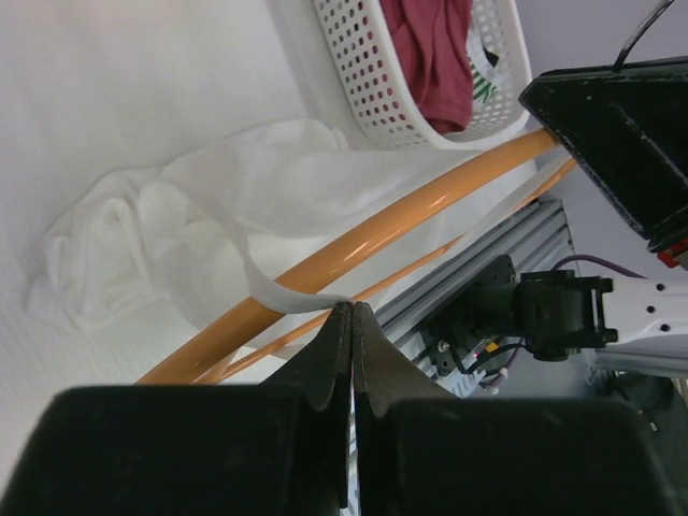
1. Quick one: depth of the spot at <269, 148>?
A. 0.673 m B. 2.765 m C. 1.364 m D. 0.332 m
D.
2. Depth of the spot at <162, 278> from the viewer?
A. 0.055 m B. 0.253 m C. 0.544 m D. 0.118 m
B.
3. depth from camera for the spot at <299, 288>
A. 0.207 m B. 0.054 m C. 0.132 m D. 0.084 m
C.
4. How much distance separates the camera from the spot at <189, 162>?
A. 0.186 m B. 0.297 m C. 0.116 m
B.
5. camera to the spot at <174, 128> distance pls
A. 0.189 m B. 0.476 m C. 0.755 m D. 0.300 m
D.
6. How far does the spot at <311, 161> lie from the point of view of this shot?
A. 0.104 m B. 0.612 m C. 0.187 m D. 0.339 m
D.
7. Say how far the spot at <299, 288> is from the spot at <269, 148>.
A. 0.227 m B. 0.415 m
A.
